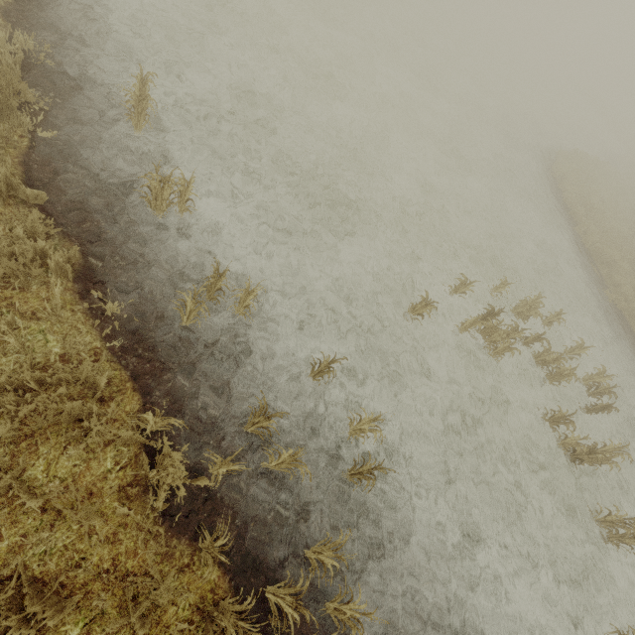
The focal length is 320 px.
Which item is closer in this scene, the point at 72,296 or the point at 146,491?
the point at 146,491

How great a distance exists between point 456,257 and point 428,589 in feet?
23.0

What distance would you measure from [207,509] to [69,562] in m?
1.07

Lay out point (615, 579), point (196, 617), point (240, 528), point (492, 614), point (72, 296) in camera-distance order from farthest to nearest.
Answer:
point (615, 579)
point (492, 614)
point (72, 296)
point (240, 528)
point (196, 617)

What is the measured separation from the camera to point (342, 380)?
4.75 meters

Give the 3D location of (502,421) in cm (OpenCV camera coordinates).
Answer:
(357, 200, 612)

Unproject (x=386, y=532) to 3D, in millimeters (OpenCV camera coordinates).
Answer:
(857, 2671, 3947)

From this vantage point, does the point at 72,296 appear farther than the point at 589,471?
No

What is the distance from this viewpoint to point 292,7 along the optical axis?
11.3 meters

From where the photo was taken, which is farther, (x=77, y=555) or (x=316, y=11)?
(x=316, y=11)

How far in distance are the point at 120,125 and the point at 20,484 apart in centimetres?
498

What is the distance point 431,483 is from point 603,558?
3.99 m

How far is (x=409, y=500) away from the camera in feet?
14.2

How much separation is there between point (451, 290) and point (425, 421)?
3.08 metres

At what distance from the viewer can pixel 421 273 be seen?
7.20 metres

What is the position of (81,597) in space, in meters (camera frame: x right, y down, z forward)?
(-1.84, 2.18, 2.47)

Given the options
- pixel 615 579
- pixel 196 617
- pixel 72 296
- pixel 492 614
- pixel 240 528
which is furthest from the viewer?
pixel 615 579

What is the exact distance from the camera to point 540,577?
4.79 m

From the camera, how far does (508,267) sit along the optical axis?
930 centimetres

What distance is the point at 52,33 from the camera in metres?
5.07

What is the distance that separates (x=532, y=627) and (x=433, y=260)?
6551 mm

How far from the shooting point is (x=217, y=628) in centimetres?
251

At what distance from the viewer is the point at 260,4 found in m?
10.1
